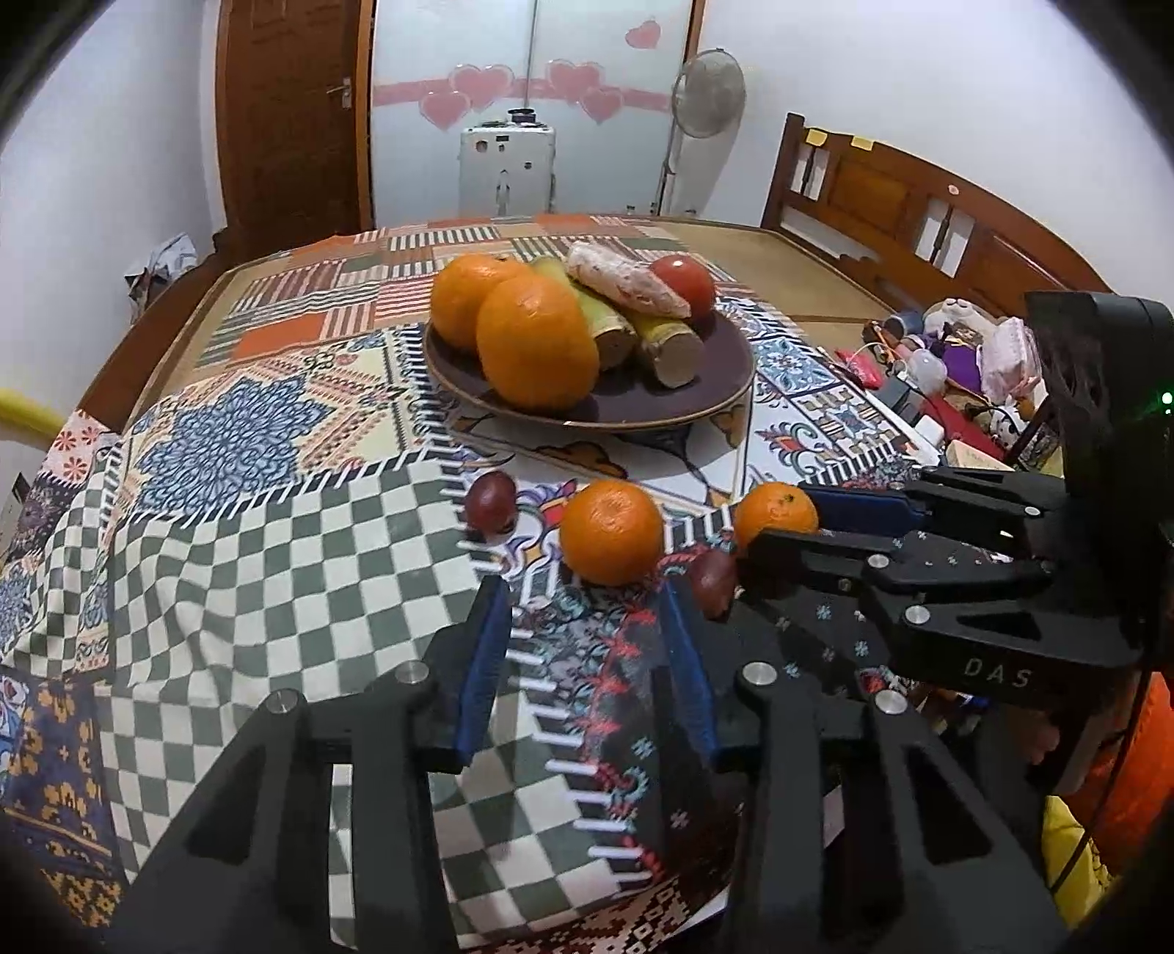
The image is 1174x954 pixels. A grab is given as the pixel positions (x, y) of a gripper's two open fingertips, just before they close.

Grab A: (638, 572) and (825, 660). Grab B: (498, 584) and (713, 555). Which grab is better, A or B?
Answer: B

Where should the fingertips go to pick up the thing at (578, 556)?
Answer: [[529, 539], [685, 567]]

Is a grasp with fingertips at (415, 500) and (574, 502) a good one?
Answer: Yes

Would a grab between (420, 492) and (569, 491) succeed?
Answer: Yes

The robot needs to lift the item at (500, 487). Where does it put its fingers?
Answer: [[443, 506], [542, 513]]

